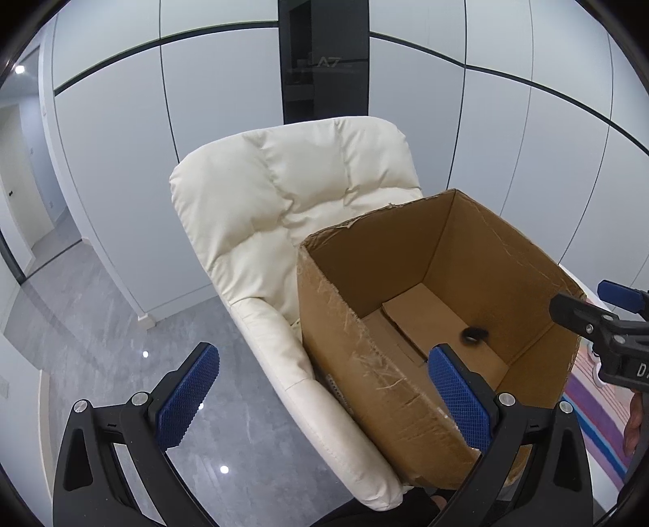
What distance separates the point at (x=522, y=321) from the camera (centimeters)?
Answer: approximately 30.5 cm
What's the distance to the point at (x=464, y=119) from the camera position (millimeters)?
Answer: approximately 1100 mm
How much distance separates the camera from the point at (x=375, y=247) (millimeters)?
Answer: approximately 315 mm
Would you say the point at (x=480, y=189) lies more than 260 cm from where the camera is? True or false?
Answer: false
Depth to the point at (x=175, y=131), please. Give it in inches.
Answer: approximately 22.3 in
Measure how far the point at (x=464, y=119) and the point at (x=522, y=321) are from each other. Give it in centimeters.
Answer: approximately 138.2 cm
